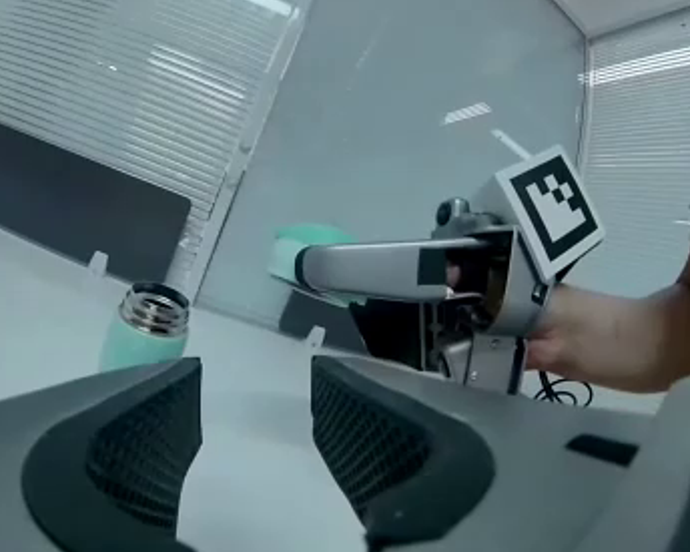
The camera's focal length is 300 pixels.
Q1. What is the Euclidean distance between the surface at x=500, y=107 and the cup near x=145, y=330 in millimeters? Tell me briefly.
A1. ~1209 mm

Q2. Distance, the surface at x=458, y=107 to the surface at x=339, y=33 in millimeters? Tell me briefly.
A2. My estimate is 441 mm.

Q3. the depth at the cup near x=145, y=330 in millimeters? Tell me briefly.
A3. About 192 mm.

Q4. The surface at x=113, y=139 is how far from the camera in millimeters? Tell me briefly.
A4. It's 521 mm away.

